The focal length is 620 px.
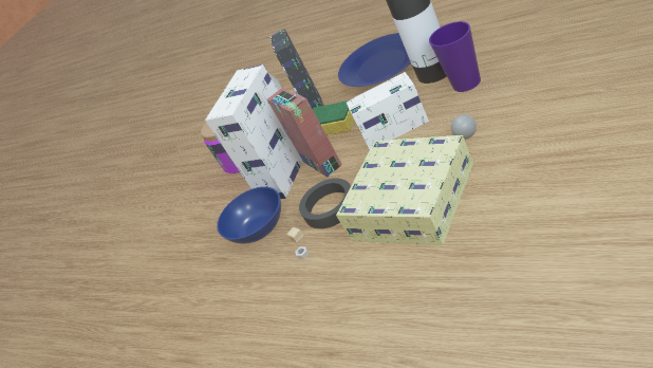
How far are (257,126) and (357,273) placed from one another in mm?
339

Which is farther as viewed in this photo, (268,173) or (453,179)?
(268,173)

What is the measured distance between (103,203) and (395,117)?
0.771m

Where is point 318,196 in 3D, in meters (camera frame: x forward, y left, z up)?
(1.135, 0.015, -0.022)

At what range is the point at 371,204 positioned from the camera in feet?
3.176

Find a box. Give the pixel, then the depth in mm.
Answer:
[255, 131], 1118 mm

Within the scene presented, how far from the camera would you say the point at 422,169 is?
97.8 cm

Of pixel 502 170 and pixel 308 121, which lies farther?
pixel 308 121

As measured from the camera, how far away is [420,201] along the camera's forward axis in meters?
0.928

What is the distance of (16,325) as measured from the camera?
1.260 metres

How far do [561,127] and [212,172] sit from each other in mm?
724

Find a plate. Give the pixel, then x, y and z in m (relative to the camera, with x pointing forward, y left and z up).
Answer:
[374,61], at (1.417, -0.108, 0.276)

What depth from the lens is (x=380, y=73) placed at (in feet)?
4.487

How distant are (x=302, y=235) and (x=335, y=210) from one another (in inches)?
2.91

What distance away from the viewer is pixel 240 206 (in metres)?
1.180

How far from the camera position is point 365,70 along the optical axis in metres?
1.408

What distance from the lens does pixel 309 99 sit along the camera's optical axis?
51.85 inches

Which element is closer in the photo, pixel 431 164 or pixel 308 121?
pixel 431 164

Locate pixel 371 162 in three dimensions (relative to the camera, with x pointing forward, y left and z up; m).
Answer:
(1.047, -0.075, 0.036)
